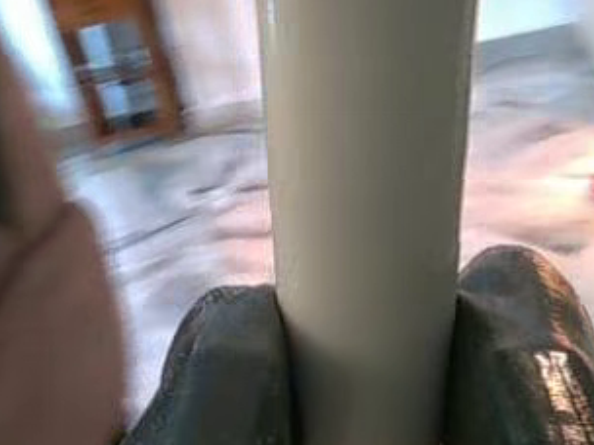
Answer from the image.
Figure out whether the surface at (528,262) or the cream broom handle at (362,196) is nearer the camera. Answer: cream broom handle at (362,196)
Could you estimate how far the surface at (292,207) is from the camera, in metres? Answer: 0.080
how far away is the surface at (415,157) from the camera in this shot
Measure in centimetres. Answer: 7.6
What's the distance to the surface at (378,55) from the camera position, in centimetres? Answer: 7.1
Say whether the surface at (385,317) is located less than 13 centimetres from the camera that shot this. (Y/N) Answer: Y
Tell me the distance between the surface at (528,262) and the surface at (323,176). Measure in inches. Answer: 1.6
